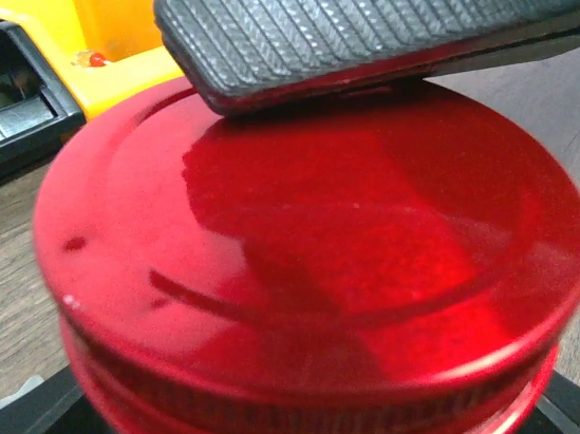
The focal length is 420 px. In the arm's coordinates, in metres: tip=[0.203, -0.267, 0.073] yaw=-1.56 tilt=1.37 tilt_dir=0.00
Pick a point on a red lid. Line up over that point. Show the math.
Red lid: at (306, 249)
Spot straight below the gripper: (302, 340)
Offset right in the image ≈ -0.002 m
Offset up in the image ≈ -0.024 m, after correcting for the viewing angle (in raw pixels, the point is above the landing spot)
Image right, in the arm's axes = (cos(yaw), sin(yaw)) = (cos(-1.56), sin(-1.56)) = (0.011, -1.000)
Image up, in the arm's axes = (-sin(yaw), cos(yaw)) = (1.000, 0.011)
Move = offset right × image right + offset up × image up = -0.002 × (0.011, -1.000) + (-0.024) × (1.000, 0.011) = (-0.024, 0.002) m
New position = tip + move = (0.203, -0.267) + (-0.024, 0.002) = (0.179, -0.265) m
Length of the move = √((-0.024)² + 0.002²) = 0.024 m
Lined up to begin with (within 0.02 m)? 0.024 ≥ 0.02, so no
